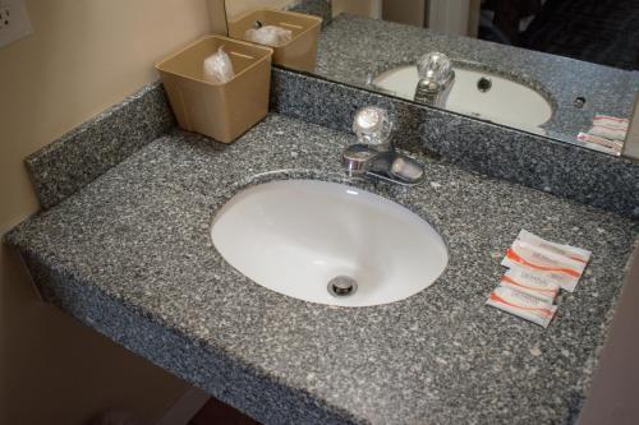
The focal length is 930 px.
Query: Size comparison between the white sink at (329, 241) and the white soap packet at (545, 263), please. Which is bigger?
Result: Judging true size, the larger of the white sink at (329, 241) and the white soap packet at (545, 263) is the white sink.
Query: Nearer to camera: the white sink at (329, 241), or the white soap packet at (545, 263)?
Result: Checking the white sink at (329, 241) against the white soap packet at (545, 263), the one with less depth is the white soap packet.
